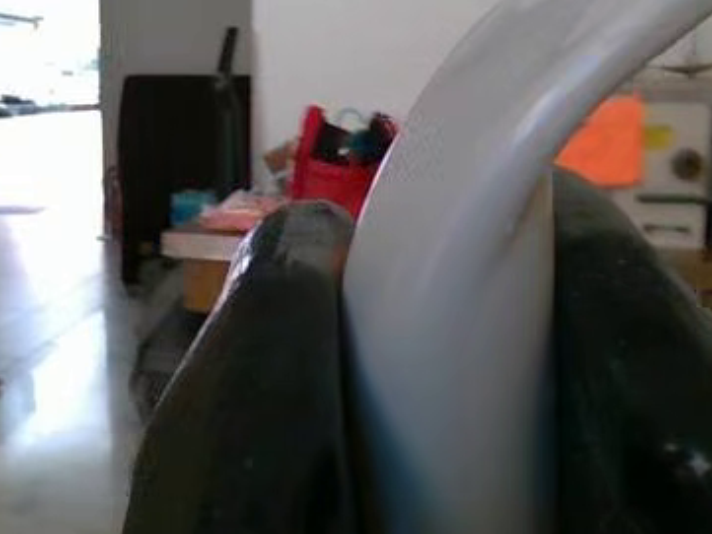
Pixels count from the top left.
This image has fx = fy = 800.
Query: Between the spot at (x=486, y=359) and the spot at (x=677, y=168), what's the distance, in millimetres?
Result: 1070 mm
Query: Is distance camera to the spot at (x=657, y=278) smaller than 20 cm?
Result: yes
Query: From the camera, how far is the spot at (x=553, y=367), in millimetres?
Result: Estimated at 68 mm.
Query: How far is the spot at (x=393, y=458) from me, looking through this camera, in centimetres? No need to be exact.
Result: 7 cm or so.
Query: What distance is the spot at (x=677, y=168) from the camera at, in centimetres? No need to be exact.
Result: Approximately 105 cm.
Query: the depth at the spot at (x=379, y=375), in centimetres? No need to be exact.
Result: Looks like 7 cm.
